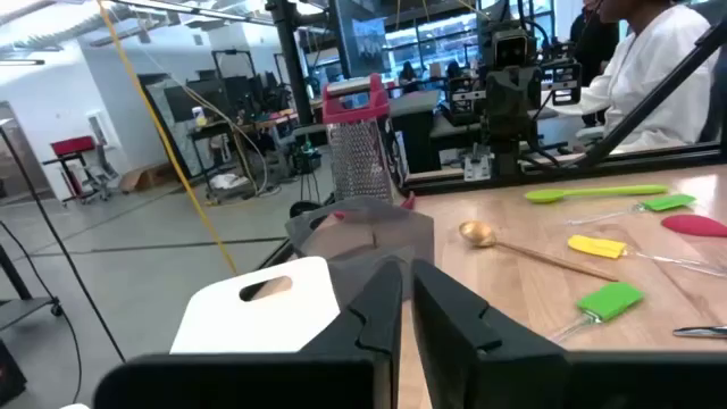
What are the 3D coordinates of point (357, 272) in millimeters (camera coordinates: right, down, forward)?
(-9, 63, 369)

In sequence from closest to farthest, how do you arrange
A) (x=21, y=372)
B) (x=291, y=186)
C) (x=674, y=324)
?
(x=674, y=324), (x=21, y=372), (x=291, y=186)

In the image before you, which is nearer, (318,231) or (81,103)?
(318,231)

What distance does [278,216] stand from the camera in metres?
3.502

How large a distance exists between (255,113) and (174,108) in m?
0.900

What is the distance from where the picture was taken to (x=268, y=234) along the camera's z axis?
3.108 meters

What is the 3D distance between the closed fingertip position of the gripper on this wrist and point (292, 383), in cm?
7.6

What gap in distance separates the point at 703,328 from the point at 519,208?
321mm

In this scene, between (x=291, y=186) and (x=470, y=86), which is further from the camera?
(x=291, y=186)

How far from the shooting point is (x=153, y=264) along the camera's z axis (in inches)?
117.94

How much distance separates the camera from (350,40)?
103.9cm

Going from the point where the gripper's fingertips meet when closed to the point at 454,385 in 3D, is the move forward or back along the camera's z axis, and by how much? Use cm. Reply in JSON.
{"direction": "back", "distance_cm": 4.1}

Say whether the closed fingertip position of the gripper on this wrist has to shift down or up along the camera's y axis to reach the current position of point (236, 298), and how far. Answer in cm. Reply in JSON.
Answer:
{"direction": "down", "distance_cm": 6.7}

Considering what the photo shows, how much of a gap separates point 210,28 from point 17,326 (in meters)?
4.054

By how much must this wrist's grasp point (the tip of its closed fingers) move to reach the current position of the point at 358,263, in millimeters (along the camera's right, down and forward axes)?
(-18, 36, 264)

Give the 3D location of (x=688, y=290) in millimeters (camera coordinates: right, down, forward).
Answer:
(305, 77, 344)

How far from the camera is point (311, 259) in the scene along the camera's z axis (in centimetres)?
38.4

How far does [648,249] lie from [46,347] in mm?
2895

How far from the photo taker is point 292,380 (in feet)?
0.117

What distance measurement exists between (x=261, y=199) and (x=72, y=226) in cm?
238.7

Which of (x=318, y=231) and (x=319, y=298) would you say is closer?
(x=319, y=298)

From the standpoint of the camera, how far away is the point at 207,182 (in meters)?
4.695

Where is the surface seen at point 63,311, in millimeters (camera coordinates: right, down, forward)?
(-2074, 704, 2486)

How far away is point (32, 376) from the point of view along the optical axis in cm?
187.9

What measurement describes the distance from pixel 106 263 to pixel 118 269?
0.342m

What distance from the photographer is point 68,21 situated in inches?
174.67

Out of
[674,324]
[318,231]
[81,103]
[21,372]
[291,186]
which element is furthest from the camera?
[81,103]
